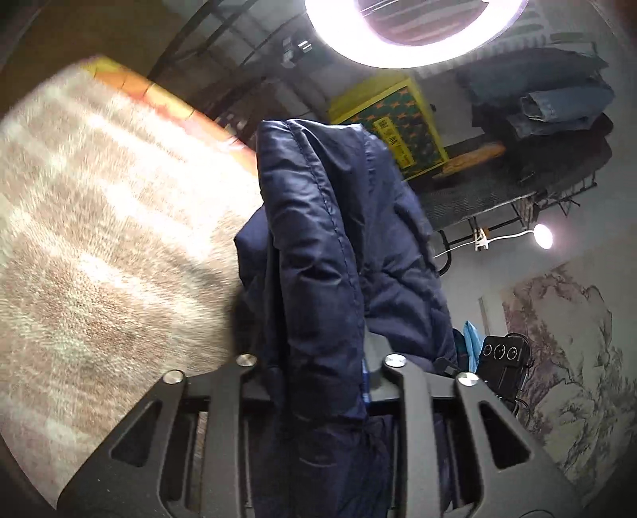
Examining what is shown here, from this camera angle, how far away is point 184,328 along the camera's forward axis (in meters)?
0.096

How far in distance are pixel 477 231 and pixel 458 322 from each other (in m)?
0.680

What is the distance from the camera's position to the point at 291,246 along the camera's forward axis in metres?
0.080

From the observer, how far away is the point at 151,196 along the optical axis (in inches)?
4.11

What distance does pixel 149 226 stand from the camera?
0.099 meters

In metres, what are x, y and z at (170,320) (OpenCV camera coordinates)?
(-0.066, 0.030, 0.091)

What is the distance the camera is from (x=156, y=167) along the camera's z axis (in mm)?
111

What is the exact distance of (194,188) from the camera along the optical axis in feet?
0.428

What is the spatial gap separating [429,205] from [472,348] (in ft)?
1.554

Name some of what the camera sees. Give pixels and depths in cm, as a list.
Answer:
- navy blue quilted puffer jacket (318,247): 7.8 cm
- yellow-green box (398,123): 60.6 cm

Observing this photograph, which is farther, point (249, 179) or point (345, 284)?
point (249, 179)

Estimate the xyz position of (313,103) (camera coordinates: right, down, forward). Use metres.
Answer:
(-0.022, -0.428, 0.607)

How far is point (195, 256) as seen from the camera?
11.5cm

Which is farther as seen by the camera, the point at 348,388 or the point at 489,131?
the point at 489,131

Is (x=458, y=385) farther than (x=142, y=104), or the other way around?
(x=142, y=104)

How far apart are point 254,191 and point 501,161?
2.844 ft

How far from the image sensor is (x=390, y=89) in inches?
20.68

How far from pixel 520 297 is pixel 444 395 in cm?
161.7
